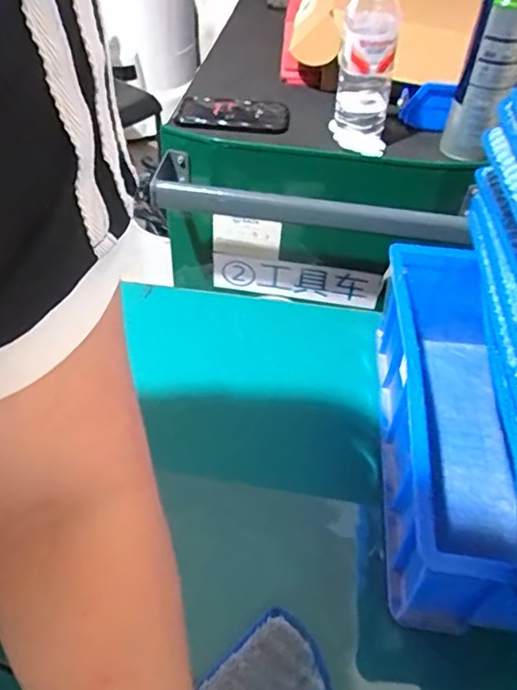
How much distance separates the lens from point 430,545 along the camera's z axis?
397 mm

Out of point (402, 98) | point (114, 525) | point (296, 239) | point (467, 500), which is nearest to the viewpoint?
point (114, 525)

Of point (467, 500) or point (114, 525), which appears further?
point (467, 500)

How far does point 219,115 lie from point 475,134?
350mm

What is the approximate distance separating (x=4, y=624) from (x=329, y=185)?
0.621 m

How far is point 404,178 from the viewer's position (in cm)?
72.1

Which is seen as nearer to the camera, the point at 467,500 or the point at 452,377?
the point at 467,500

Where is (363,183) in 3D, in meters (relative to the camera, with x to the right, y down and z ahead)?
(0.134, -0.208, 0.720)

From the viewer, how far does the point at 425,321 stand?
67.7cm

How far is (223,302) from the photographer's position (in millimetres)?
721

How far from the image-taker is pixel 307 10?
0.901m

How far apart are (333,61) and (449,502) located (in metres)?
0.612

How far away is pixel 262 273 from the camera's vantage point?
0.896m

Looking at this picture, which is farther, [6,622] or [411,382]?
[411,382]

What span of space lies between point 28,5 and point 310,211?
1.978ft

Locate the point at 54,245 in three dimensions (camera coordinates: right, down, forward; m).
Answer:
(-0.059, -0.029, 0.160)

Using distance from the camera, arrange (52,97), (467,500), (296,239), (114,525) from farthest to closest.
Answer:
(296,239), (467,500), (114,525), (52,97)

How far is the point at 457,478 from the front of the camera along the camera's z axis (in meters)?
0.556

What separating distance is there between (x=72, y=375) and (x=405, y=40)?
90.7 centimetres

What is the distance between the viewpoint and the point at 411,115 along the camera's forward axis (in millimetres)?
781

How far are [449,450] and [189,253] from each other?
0.513m

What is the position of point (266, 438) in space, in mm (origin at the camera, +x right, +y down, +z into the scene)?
(8, 95, 587)

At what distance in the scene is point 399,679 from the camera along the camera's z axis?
1.878 feet
